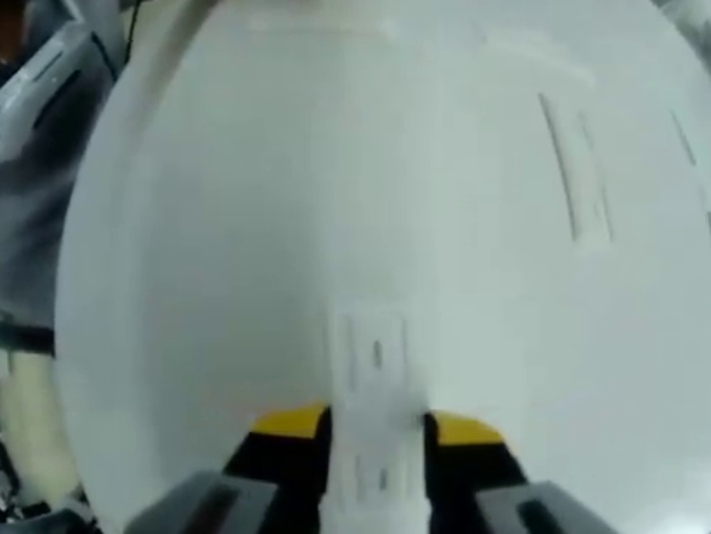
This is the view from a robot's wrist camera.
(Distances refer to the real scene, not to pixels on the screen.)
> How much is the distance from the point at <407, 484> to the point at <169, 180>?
That's roughly 7.5 in.
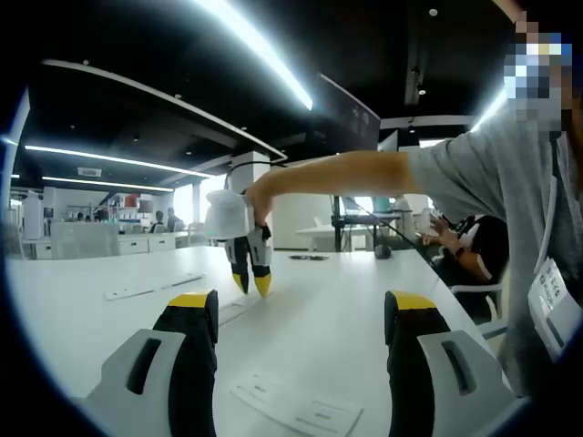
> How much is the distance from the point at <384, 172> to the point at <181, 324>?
That's roughly 12.8 in.
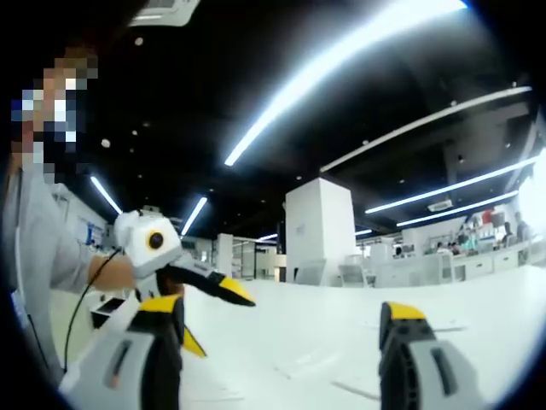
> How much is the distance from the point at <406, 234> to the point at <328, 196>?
That's roughly 135.6 in.
